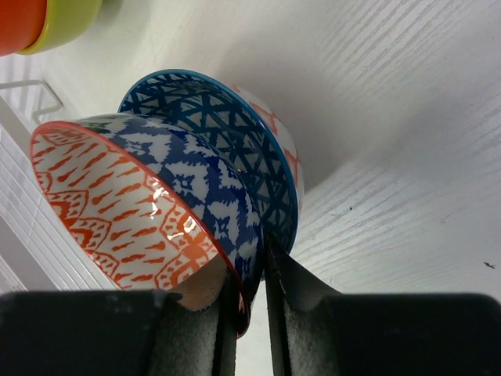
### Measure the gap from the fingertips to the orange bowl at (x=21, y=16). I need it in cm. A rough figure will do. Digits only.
15

